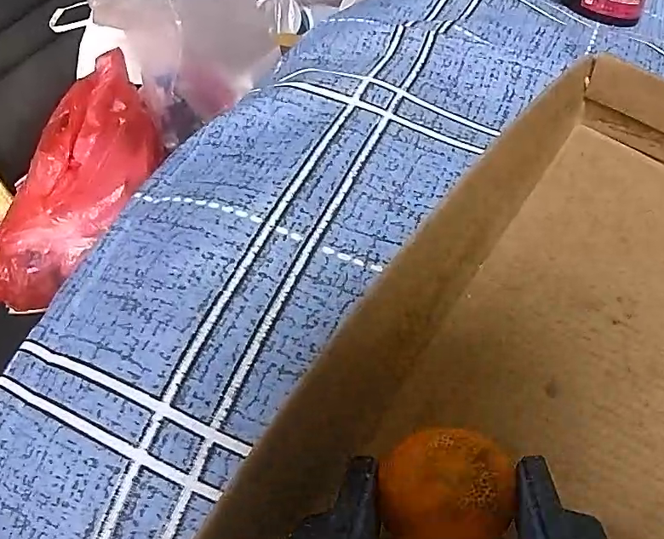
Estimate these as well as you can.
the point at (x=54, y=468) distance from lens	12.6 centimetres
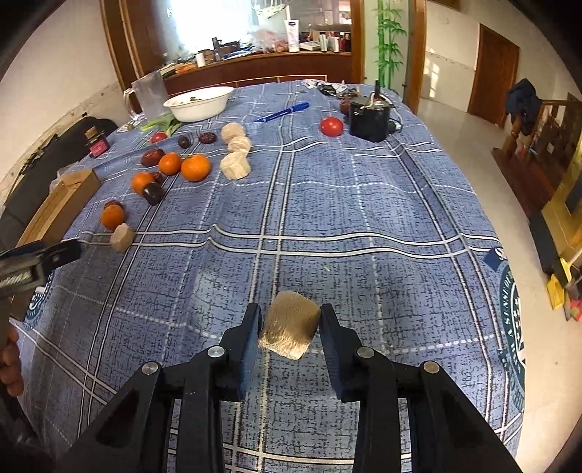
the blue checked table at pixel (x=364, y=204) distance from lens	19.6 centimetres
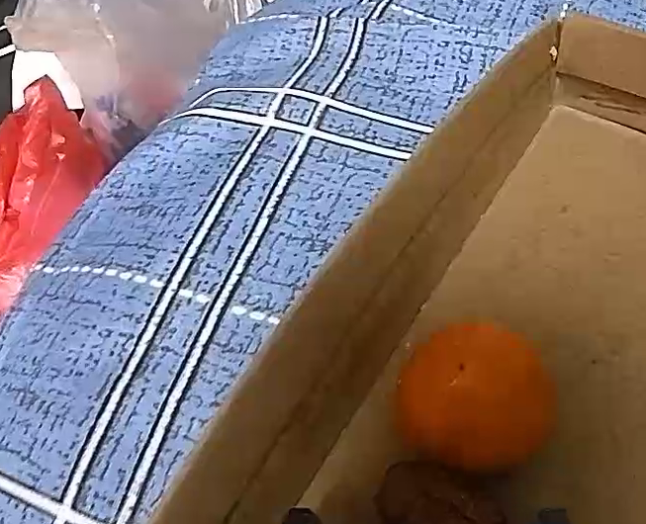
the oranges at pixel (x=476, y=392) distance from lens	11.6 centimetres
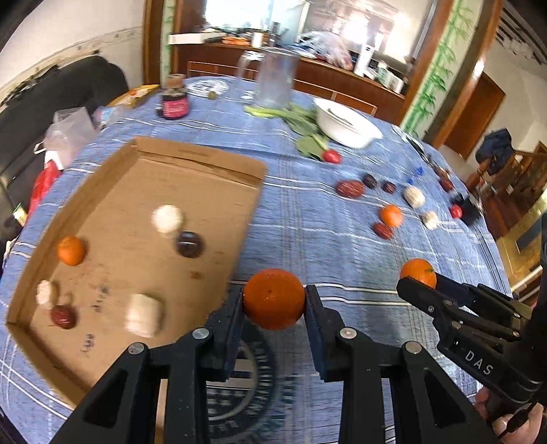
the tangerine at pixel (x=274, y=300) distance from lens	10.1 centimetres
